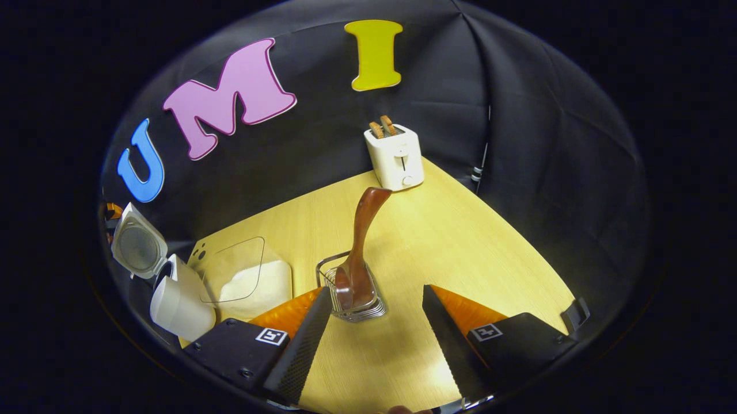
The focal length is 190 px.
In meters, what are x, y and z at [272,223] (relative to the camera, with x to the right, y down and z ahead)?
(-0.315, 0.040, 0.538)

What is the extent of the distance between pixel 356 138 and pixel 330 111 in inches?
5.15

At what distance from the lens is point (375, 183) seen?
0.569m

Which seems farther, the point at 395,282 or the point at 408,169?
the point at 408,169

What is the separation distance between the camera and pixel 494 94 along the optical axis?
1.220ft

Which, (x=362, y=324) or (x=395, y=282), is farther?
(x=395, y=282)

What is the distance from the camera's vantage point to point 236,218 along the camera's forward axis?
1.897 ft

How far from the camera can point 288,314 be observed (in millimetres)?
94

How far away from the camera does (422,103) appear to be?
0.477 metres

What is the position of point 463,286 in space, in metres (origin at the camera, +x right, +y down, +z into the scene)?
(0.154, 0.136, 0.252)

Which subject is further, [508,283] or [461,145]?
[461,145]

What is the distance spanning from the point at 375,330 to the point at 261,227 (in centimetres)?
49.9

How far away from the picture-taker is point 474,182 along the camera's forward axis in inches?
27.19

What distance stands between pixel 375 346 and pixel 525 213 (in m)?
0.623

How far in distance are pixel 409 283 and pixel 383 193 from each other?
18.5 centimetres

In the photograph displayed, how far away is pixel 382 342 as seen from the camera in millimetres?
210

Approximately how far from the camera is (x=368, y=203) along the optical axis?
208mm

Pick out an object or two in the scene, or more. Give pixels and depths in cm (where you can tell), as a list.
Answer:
- white toaster (396,156): 42.4 cm
- wire chopstick holder (352,296)
- white rice cooker (176,299)
- wooden spoon (363,230): 21.9 cm
- wooden table (460,246): 31.4 cm
